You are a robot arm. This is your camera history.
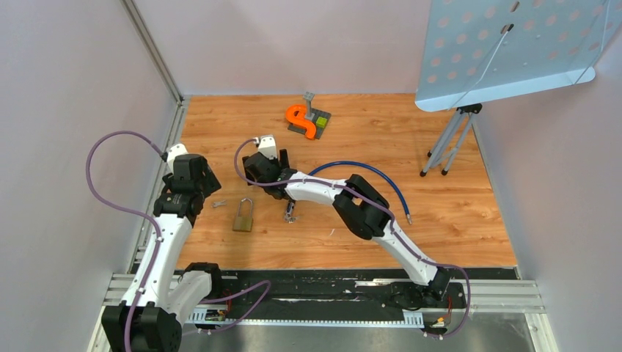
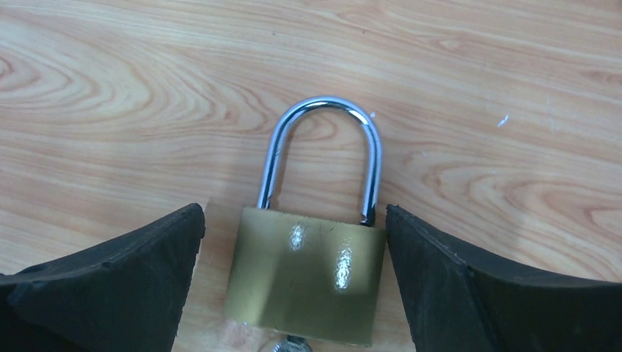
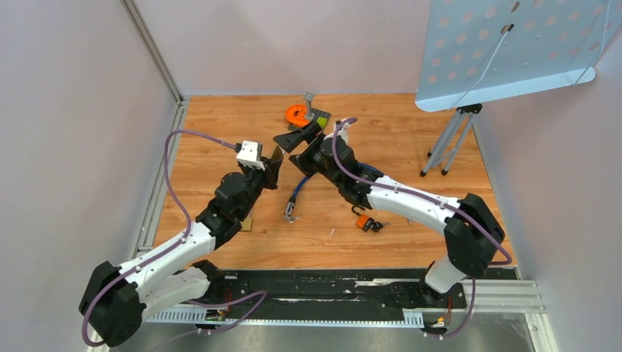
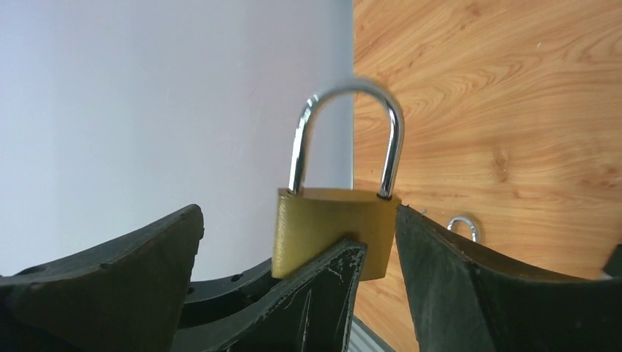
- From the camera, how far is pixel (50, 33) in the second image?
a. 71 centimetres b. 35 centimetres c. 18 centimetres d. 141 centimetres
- c. 18 centimetres
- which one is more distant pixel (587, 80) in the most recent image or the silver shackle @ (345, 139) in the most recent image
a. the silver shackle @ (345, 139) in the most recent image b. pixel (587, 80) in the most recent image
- a. the silver shackle @ (345, 139) in the most recent image
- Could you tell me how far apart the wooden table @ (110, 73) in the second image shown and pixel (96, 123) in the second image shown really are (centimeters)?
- 3 centimetres
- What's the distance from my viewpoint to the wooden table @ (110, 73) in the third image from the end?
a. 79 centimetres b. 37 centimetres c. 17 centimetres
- c. 17 centimetres
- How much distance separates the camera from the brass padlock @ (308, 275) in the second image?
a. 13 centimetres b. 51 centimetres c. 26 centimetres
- a. 13 centimetres
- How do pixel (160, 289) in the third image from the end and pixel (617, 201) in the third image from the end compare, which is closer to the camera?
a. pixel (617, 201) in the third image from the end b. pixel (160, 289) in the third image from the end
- b. pixel (160, 289) in the third image from the end
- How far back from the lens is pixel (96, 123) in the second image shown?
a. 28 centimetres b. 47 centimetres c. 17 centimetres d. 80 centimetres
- c. 17 centimetres
